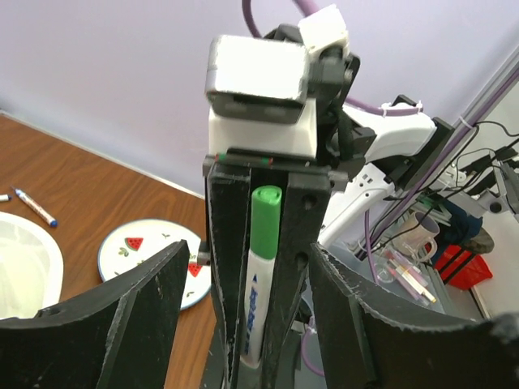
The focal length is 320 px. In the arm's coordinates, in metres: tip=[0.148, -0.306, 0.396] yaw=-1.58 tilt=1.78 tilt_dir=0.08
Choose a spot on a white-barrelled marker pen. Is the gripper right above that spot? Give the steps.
White-barrelled marker pen: pixel (253, 312)
Going straight down, the gripper lands at: (247, 249)
Offset right in the picture ≈ 0.014 m
Offset up in the picture ≈ -0.012 m
Picture right, in the arm's axes = (cos(yaw), sin(yaw)) = (cos(-1.58), sin(-1.58)) = (-0.009, -1.000)
Picture up, in the arm's axes = (-sin(yaw), cos(yaw)) = (1.000, -0.009)
Move = offset right · picture right + offset up · picture up = 0.014 · (-0.009, -1.000) + (-0.012) · (1.000, -0.009) = (-0.012, -0.014) m
New position = tip + move = (0.148, -0.306) + (-0.012, -0.014) = (0.136, -0.320) m
Distance to move = √((-0.012)² + (-0.014)²) = 0.018 m
Lined up (within 0.02 m)? 0.018 < 0.02, so yes
